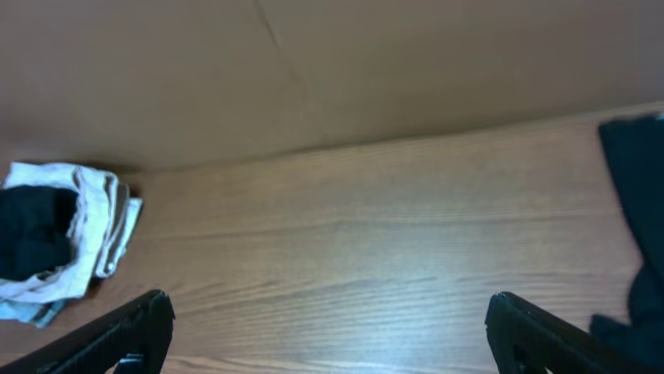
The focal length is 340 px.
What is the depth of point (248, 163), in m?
0.70
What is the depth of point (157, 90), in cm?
51.0
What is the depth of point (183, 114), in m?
0.57
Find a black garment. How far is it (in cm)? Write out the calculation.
Pixel: (37, 208)
Edges: (38, 187), (38, 272)
Apparent size = 272 - 187 = 85 px
Real size: about 16.2 cm
Depth = focal length * real size / apparent size = 340 * 16.2 / 85 = 64.8 cm
